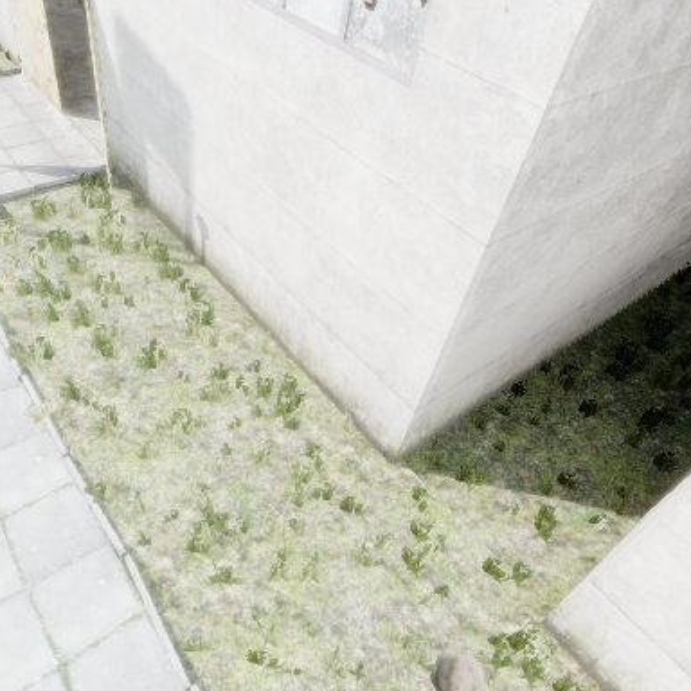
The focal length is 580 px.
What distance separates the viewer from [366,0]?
59.2 feet

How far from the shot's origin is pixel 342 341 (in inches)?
325

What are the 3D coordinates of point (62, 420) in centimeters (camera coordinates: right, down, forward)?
(-412, 108, 797)

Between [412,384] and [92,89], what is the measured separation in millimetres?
13237

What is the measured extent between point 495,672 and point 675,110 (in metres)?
6.61

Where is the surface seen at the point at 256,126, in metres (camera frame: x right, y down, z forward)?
(-1.26, -3.04, 7.82)

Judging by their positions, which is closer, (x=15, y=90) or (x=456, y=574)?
(x=456, y=574)

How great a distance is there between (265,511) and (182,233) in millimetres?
5972

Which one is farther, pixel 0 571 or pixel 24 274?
pixel 24 274

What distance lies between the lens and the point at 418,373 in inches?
287

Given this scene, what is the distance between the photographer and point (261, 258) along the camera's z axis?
9.08 meters

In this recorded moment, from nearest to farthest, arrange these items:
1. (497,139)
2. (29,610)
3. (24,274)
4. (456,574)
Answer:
(497,139)
(29,610)
(456,574)
(24,274)

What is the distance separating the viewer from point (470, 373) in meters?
8.13

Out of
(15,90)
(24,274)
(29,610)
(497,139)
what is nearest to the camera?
(497,139)

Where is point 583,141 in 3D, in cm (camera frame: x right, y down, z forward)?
(222, -194, 568)

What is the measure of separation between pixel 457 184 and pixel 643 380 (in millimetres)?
6874

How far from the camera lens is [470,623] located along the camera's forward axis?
7.21 m

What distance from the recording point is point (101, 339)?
893 centimetres

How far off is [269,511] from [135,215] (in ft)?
23.7

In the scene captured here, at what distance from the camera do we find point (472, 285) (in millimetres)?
6155

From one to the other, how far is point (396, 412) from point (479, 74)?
4.36 meters

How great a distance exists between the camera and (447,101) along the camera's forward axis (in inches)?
214

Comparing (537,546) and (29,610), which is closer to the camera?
(29,610)
